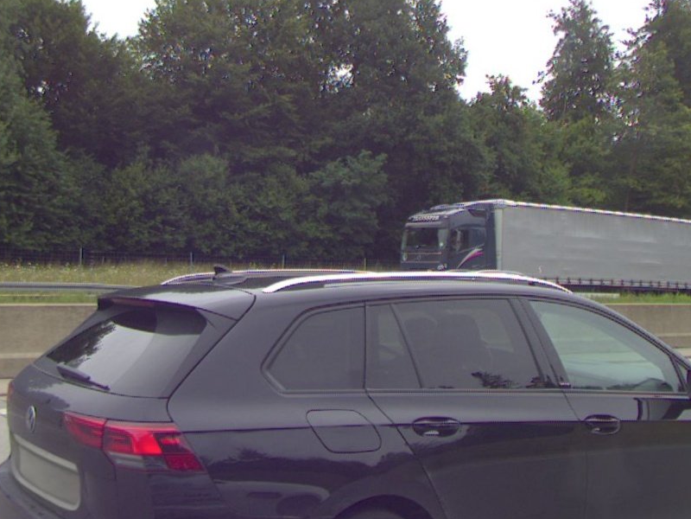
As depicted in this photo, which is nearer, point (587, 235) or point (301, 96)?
point (587, 235)

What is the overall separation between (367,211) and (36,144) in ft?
73.7

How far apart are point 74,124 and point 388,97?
21887mm

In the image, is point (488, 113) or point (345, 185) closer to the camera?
point (345, 185)

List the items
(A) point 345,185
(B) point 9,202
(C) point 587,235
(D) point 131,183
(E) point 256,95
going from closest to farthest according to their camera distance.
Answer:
(C) point 587,235, (B) point 9,202, (D) point 131,183, (A) point 345,185, (E) point 256,95

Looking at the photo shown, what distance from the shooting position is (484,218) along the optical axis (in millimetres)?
32118

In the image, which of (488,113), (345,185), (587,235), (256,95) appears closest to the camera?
(587,235)

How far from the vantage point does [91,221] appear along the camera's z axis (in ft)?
159

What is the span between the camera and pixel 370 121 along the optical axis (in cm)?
5770

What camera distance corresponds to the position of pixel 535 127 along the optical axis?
7853cm

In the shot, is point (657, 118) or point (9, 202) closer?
point (9, 202)

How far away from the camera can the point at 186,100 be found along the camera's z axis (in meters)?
57.2

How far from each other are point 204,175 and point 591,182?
134 feet

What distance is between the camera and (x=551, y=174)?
73694mm

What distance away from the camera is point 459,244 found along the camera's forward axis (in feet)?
104

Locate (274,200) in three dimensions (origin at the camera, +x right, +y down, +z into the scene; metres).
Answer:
(-4.61, -3.60, 53.95)

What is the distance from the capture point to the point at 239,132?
5729 centimetres

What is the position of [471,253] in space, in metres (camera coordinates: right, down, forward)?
(4.45, -0.21, 31.78)

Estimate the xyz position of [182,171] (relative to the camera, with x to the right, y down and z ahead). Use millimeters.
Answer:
(-10264, -5281, 52621)

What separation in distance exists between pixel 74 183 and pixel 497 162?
3577 centimetres

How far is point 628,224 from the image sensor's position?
123 ft

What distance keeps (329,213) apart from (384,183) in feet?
16.1

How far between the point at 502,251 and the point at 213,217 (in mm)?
24847
